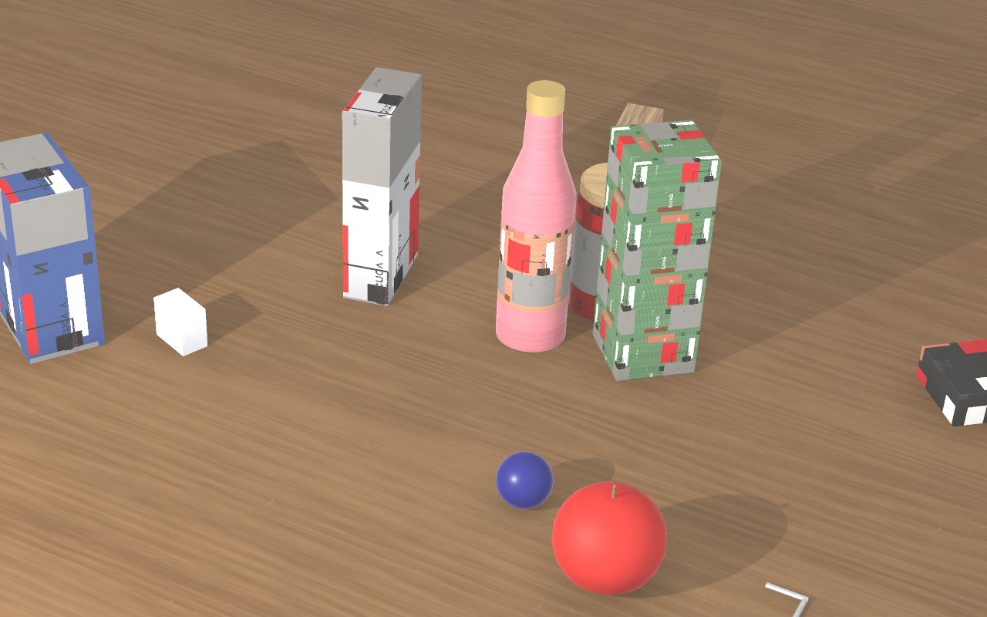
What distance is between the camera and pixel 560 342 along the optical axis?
4.923 ft

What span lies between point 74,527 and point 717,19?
3.575 feet

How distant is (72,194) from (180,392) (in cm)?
17.9

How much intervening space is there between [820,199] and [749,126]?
15.7 cm

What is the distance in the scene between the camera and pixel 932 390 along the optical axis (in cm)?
145.6

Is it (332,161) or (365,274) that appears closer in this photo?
(365,274)

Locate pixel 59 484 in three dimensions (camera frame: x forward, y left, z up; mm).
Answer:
(1321, 324, -131)

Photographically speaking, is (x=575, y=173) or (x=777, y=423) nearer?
(x=777, y=423)

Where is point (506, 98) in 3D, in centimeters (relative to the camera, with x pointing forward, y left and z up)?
(188.0, -1.4, 22.3)

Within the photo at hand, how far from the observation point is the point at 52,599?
1.22 metres

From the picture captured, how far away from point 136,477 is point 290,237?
36.2 centimetres

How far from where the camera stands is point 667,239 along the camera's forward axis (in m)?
1.39

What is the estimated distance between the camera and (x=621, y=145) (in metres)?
1.38

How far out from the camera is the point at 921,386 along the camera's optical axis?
58.02 inches

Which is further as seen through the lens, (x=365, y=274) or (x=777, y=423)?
(x=365, y=274)

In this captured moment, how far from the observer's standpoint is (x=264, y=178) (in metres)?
1.72

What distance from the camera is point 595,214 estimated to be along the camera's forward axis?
57.78 inches
